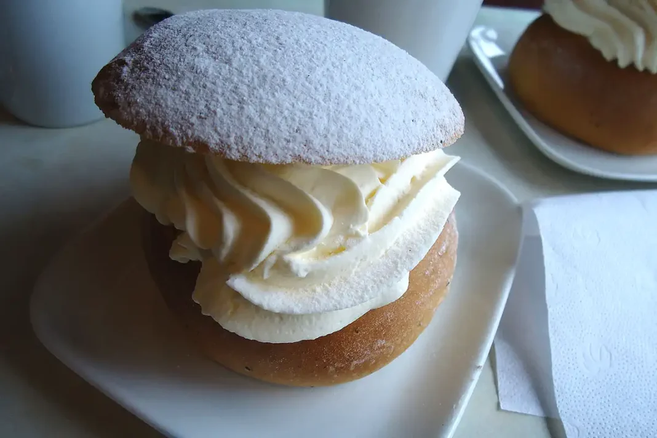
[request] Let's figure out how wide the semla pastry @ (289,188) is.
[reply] 9.1 cm
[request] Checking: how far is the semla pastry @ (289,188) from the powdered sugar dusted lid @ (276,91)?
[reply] 2.7 cm
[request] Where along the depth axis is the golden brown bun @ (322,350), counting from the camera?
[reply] 17.6 cm
